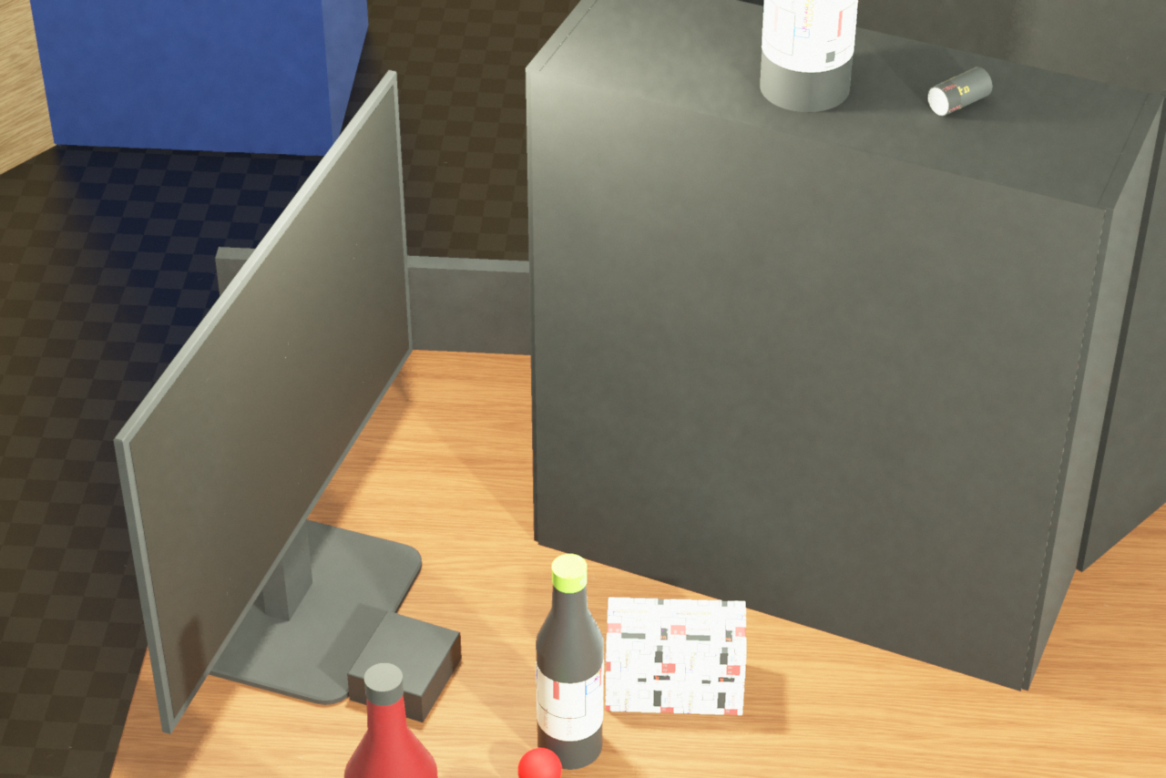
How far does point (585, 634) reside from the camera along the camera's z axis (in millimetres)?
2121

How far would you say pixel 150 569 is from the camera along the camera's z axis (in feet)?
6.490

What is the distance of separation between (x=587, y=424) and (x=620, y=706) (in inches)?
10.52

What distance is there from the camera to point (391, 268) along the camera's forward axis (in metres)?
2.372

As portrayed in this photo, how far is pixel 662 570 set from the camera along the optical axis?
238.8 cm

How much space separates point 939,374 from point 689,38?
36.4 centimetres

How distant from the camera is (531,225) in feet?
7.167

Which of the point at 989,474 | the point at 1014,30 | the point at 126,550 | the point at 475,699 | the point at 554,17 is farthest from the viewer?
the point at 554,17

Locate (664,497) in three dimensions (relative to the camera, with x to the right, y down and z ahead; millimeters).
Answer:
(78, 104, 2324)

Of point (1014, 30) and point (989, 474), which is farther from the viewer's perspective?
point (1014, 30)

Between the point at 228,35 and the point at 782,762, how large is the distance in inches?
94.18

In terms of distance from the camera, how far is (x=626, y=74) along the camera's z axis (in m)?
2.070

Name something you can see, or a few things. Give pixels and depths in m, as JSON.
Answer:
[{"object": "bottle", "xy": [569, 670], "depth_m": 2.130}, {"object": "box", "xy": [675, 656], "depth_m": 2.218}]

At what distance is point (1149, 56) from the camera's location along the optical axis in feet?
11.216

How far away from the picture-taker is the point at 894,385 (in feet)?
6.962

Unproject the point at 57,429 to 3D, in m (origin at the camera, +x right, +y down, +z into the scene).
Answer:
(-0.833, 0.064, 3.849)

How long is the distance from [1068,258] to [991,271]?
0.225 feet
